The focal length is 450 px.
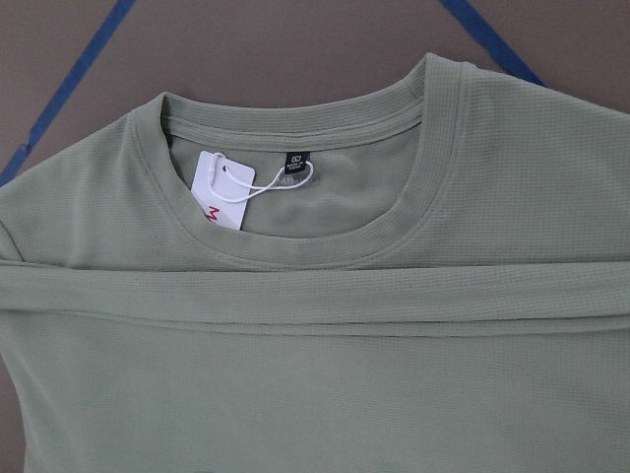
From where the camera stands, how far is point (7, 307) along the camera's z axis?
0.361 m

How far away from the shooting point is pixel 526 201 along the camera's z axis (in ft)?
0.822

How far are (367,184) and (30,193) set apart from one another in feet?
0.813

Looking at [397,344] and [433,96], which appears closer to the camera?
[433,96]

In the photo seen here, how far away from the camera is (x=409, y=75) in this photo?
0.836ft

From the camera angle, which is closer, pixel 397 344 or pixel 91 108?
pixel 397 344

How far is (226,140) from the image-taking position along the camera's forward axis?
28.9 cm

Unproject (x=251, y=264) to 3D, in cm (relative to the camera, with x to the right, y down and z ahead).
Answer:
(-4.3, 1.9, 29.9)

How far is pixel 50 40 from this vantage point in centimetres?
30.1

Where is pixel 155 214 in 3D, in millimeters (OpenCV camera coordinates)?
(-110, -14, 311)

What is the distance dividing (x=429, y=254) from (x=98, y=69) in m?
0.244

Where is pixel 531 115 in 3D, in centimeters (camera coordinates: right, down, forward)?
(11.4, -6.3, 24.2)

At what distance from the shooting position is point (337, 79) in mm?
265

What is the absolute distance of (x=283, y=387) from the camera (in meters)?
0.308

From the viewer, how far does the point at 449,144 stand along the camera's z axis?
10.06 inches

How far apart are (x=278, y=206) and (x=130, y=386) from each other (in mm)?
186

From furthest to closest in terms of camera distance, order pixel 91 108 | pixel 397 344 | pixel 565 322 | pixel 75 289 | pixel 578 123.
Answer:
pixel 75 289 > pixel 91 108 > pixel 397 344 > pixel 565 322 > pixel 578 123

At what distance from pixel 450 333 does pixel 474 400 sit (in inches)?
1.80

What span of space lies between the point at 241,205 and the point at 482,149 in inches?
5.85

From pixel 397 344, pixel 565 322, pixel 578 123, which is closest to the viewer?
pixel 578 123

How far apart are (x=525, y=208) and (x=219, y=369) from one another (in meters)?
0.225

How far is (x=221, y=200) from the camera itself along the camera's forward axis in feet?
0.970

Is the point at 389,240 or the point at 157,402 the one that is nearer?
the point at 389,240
